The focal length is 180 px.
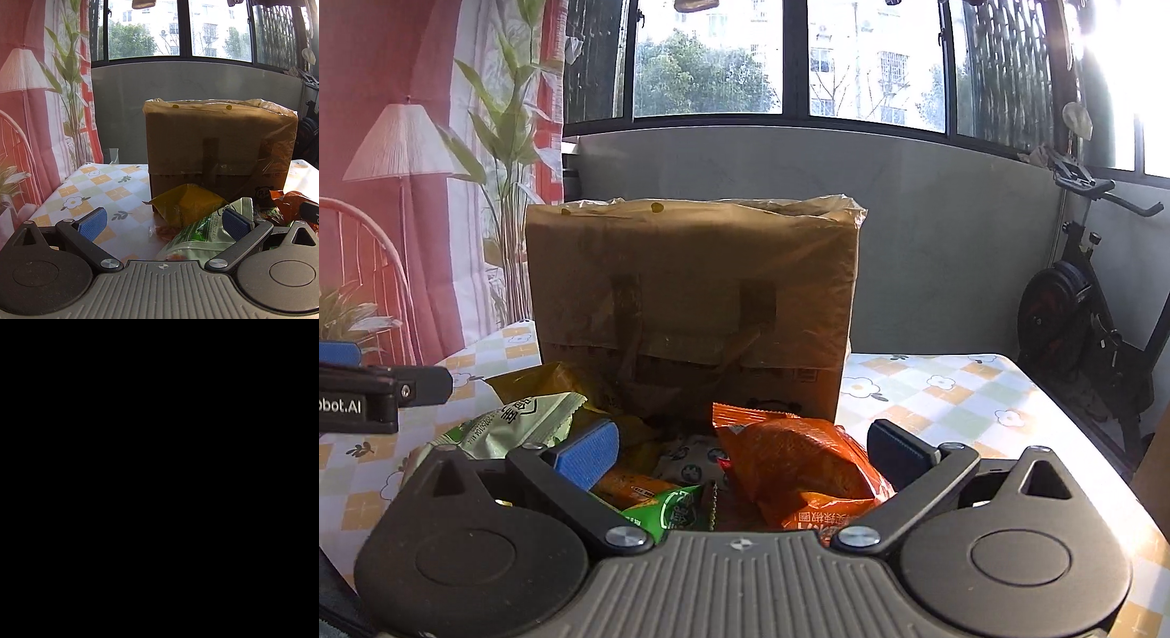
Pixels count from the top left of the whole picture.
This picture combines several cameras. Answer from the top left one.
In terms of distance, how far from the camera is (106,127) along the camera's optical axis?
5.136ft

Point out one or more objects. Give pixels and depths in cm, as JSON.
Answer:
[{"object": "flowered tablecloth", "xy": [99, 181], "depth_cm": 53.3}, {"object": "yellow bag", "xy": [190, 204], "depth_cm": 27.7}, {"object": "tall cardboard box", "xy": [219, 145], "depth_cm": 31.2}]

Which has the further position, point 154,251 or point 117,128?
point 117,128

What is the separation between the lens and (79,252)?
0.217 ft

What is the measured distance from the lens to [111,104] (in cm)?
149.5

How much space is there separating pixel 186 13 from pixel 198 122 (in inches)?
66.76

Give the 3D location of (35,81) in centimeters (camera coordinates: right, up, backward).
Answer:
(-35.9, 22.9, -41.0)

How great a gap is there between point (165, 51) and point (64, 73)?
120.0 cm

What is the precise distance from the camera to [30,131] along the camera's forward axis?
41.5 cm

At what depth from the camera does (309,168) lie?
1.760 feet

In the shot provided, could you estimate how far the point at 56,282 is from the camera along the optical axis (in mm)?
43

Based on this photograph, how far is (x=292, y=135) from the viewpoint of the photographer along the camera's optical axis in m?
0.289

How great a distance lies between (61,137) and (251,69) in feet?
5.510

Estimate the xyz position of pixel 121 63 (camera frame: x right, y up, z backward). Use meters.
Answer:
(-0.341, 0.857, -1.456)

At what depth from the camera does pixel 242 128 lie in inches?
11.58

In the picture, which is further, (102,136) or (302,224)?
(102,136)

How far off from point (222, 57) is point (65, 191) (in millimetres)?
1744

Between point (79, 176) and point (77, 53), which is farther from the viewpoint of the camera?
point (77, 53)
